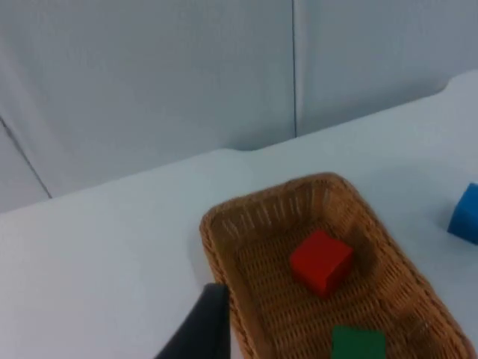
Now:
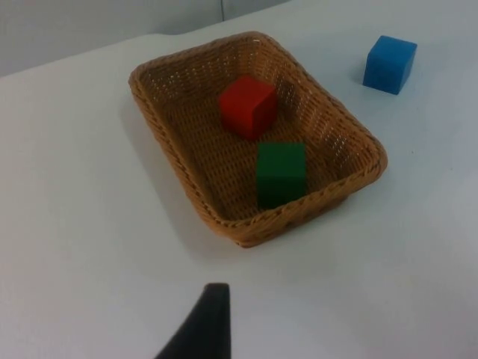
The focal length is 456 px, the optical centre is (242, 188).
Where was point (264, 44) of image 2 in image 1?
[339, 188]
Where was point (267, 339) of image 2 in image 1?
out of view
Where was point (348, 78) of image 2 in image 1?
[430, 220]
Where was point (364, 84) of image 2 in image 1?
[448, 231]
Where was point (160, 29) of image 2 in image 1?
[233, 143]
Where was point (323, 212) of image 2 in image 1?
out of view
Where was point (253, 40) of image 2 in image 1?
[328, 183]
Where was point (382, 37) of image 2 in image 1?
[470, 185]
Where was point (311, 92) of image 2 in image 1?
[391, 258]
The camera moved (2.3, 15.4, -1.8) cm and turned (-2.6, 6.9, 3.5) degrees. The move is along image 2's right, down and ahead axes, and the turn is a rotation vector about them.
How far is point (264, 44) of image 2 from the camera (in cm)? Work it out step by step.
In image 1: (339, 188)
Lens distortion: small
Without the rotation = (339, 188) rotated by (2.6, -6.9, -3.5) degrees = (282, 163)
Shift in y = 163 - 44 = 119 px
Pixels from centre = 163 - 188 = -25 px
Depth = (focal length * move down - pixels from centre * move ahead) / shift = (456 * 15.4 - (-25) * (-1.8)) / 119 = (7022.4 - 45) / 119 = 6977.4 / 119 = 58.6 cm
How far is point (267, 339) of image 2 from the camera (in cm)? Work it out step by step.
In image 1: out of view, so can't triangulate
Depth by eye: about 40.5 cm
